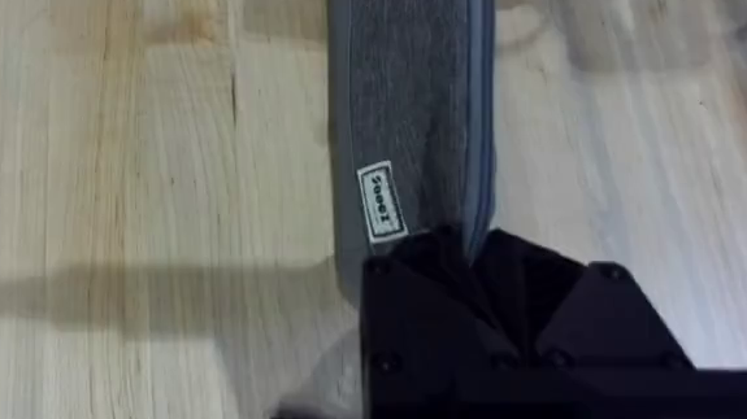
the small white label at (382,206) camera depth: 23.1 cm
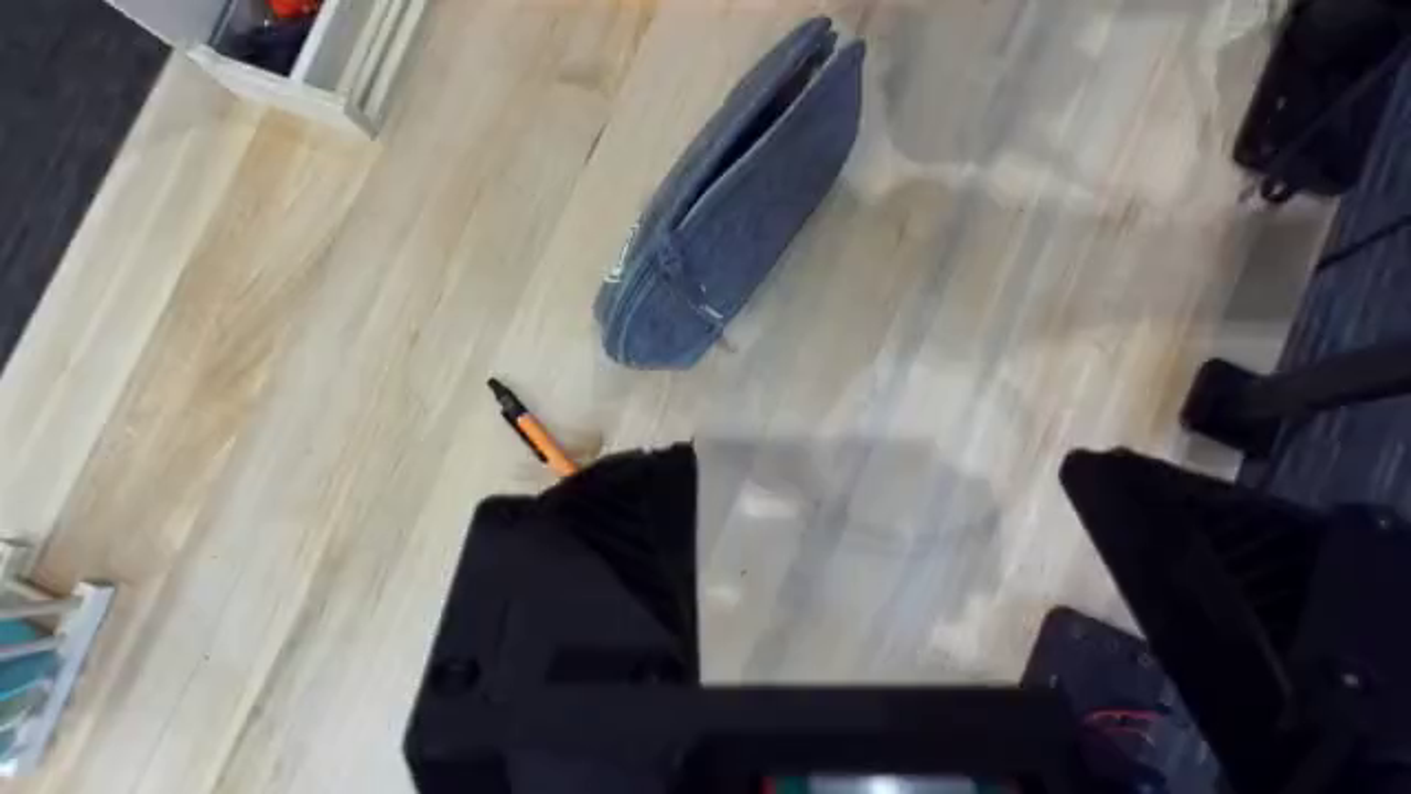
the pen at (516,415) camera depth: 50.9 cm
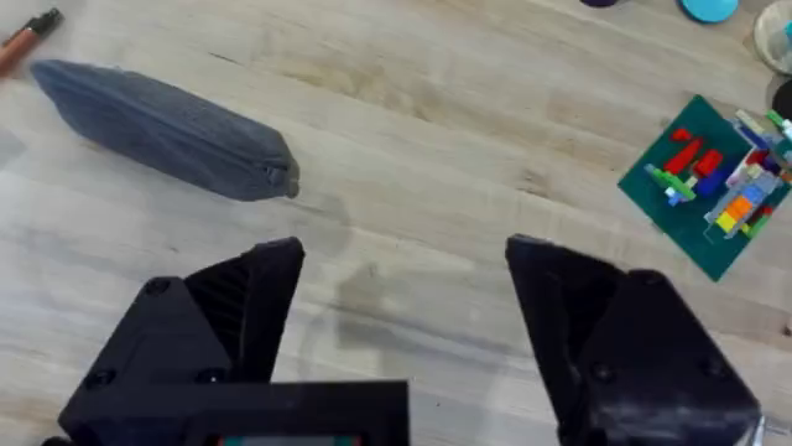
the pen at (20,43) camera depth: 46.0 cm
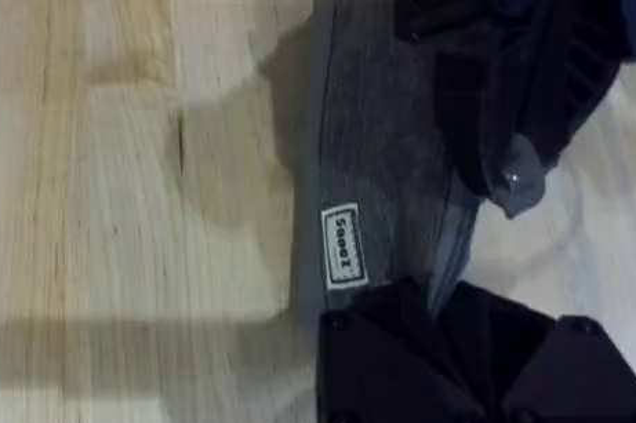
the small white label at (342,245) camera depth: 20.9 cm
